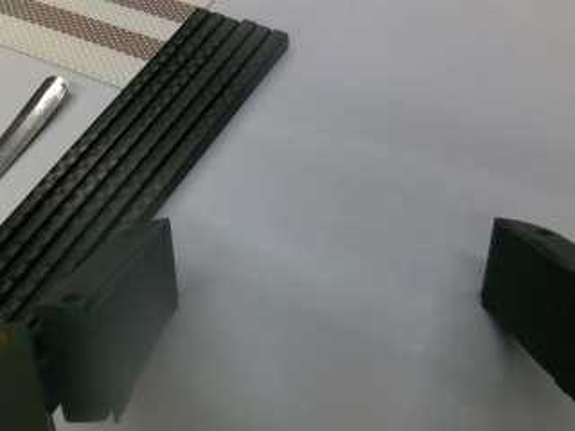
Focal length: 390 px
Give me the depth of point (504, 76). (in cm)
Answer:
Roughly 13.4cm from the viewpoint.
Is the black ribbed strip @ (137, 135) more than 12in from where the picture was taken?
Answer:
No
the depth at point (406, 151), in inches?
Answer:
I'd estimate 4.7in.
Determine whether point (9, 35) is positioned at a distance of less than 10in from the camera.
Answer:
Yes
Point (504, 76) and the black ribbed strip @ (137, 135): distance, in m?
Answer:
0.124m or so.
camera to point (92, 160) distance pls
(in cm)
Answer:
I'd say 11.6cm.
